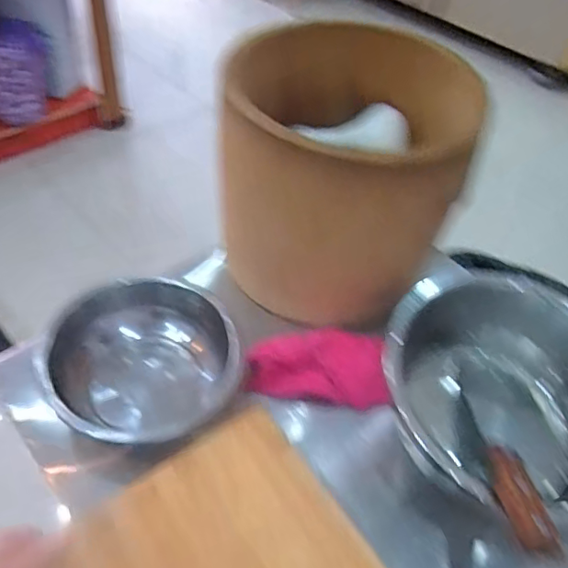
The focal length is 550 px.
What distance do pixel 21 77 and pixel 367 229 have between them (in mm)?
1877

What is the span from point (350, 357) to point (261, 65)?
362 millimetres

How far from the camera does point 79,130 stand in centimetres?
237.8

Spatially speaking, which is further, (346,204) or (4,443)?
(4,443)

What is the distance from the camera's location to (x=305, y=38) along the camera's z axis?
643mm

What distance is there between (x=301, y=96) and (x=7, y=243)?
186.4 centimetres

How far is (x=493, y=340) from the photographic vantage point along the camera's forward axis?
658mm

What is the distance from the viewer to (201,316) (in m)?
0.665

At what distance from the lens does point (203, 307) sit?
2.182 ft

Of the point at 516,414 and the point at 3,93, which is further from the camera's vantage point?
the point at 3,93

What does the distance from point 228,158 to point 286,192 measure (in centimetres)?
7.7

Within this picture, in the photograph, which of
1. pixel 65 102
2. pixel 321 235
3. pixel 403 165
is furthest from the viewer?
pixel 65 102

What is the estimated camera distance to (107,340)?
2.081 ft

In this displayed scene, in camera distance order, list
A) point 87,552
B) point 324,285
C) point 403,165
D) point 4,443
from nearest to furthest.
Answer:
point 87,552, point 403,165, point 324,285, point 4,443

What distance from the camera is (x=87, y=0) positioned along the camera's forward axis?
219.9 cm

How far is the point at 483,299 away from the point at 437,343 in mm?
77

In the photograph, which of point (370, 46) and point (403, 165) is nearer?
point (403, 165)

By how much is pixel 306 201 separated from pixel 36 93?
1873 millimetres

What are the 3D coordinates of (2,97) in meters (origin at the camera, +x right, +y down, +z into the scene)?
(-1.049, -0.693, 2.056)

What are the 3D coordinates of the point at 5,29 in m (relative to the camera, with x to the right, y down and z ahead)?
(-0.950, -0.866, 1.880)

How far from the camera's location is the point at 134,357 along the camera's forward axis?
65.7cm

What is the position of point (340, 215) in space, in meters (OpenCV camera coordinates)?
(0.057, -0.069, 0.555)

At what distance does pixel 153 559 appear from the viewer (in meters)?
0.429
